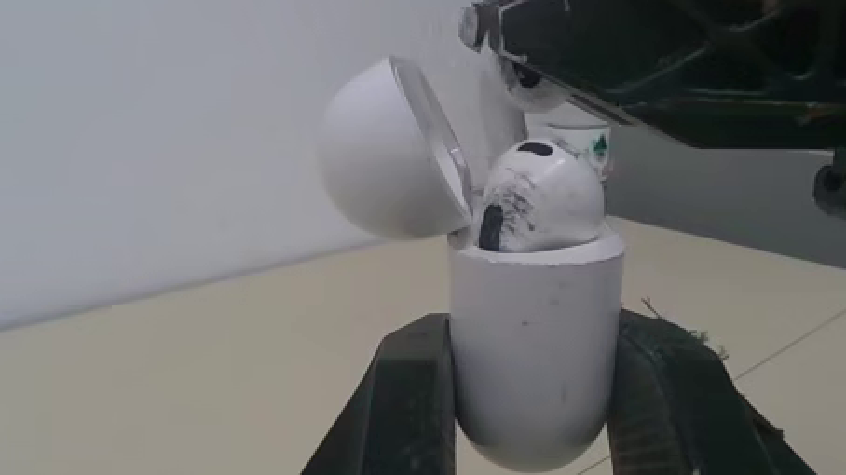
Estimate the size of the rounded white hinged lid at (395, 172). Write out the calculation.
Real span ~ 2.0 cm
Edges: (350, 82), (427, 236)
Span in pixels = sqrt((427 - 350)**2 + (236 - 82)**2) = 172 px
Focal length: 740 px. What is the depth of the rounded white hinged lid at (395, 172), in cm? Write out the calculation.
Distance = focal length * real span / span in pixels = 740 * 2.0 / 172 = 8.6 cm
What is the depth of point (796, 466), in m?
0.066
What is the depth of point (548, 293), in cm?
7.9
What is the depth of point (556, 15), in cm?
8.2
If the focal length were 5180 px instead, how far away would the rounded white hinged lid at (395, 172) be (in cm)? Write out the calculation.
Distance = focal length * real span / span in pixels = 5180 * 2.0 / 172 = 60.2 cm
